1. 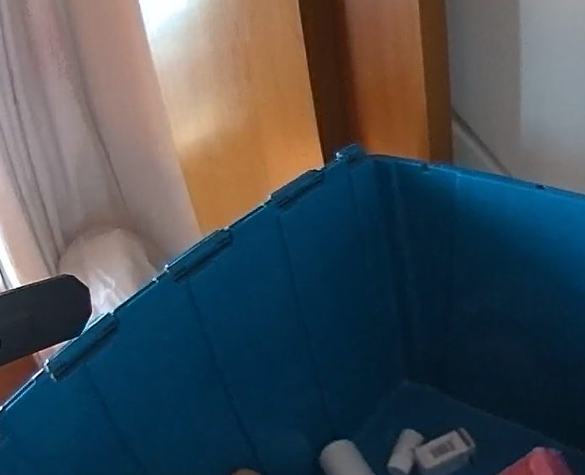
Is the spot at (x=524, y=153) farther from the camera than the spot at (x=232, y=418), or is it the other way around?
spot at (x=524, y=153)
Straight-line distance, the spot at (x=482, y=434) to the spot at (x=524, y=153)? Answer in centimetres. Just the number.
34.8
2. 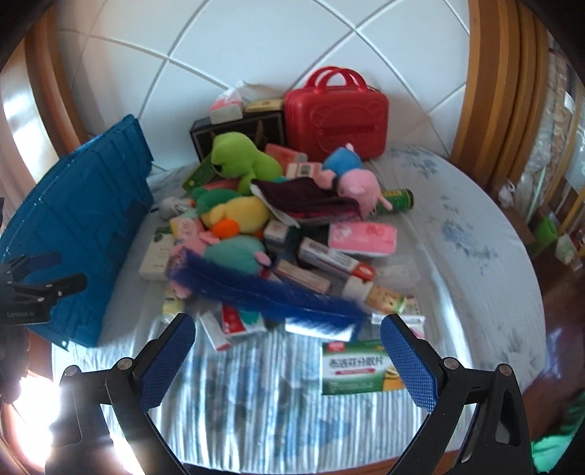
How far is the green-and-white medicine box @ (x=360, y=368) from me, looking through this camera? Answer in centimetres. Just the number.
28.7
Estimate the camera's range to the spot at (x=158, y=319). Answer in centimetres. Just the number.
38.3
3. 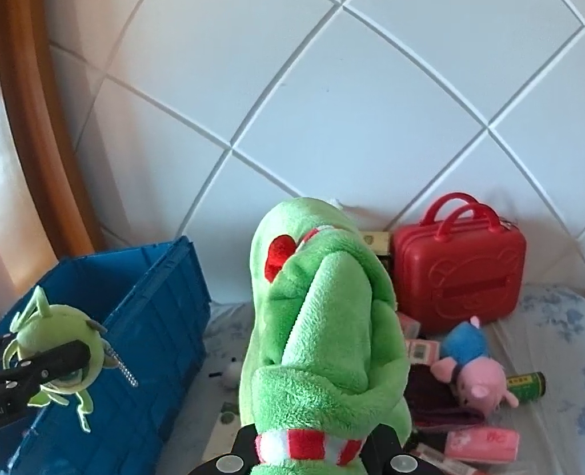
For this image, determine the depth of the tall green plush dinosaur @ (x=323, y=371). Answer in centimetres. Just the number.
7.7
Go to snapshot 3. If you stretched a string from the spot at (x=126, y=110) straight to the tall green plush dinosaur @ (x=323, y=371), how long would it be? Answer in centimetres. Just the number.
92.4
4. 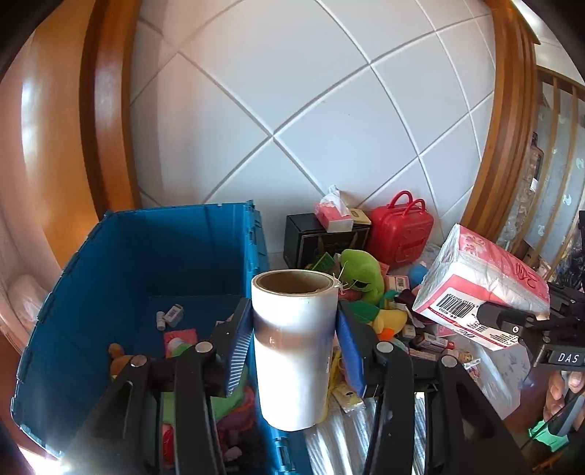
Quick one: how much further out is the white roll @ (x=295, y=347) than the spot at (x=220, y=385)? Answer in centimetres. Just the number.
3.6
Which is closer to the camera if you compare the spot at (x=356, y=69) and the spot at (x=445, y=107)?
spot at (x=356, y=69)
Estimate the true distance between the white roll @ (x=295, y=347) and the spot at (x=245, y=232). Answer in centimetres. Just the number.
39.4
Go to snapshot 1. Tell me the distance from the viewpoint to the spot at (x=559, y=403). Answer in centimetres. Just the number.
47.2
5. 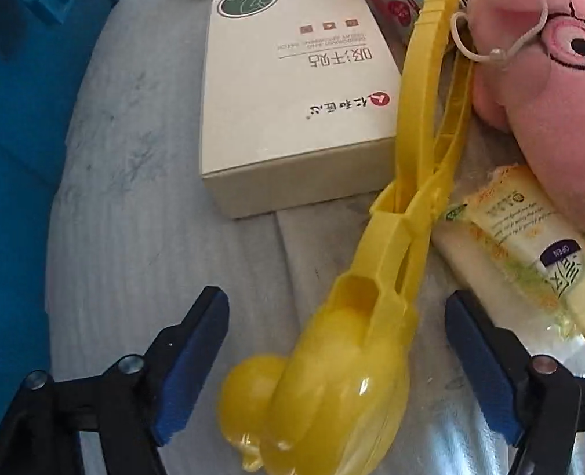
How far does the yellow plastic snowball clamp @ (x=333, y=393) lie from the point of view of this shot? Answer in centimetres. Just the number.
7.5
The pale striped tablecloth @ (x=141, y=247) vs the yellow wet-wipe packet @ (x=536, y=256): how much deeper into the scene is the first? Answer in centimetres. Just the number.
6.3
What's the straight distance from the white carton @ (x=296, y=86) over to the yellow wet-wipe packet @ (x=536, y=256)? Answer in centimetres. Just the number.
10.0
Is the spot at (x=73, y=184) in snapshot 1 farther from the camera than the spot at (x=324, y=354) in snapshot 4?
yes
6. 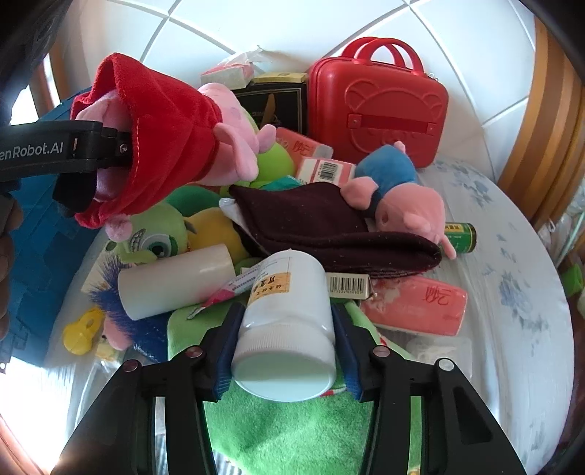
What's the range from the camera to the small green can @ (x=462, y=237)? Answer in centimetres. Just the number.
26.8
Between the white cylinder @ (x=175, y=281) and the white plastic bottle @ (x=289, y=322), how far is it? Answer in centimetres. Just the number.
11.6
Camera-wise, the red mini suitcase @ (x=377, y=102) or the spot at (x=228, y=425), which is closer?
spot at (x=228, y=425)
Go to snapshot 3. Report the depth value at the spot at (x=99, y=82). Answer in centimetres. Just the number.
77.3
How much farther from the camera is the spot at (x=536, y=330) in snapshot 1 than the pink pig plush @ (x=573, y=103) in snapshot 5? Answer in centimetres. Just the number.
38.7
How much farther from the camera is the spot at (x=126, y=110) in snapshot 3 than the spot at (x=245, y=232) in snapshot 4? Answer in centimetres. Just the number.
33.0
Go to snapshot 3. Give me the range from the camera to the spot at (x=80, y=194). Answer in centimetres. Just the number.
83.6
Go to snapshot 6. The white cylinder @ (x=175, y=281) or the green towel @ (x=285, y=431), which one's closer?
green towel
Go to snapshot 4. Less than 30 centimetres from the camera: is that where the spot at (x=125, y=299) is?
no
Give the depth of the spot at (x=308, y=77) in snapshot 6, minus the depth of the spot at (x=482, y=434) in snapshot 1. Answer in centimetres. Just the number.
-17.5
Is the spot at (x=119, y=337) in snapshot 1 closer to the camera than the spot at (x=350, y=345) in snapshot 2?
no
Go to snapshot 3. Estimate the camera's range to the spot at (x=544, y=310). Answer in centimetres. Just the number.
72.2
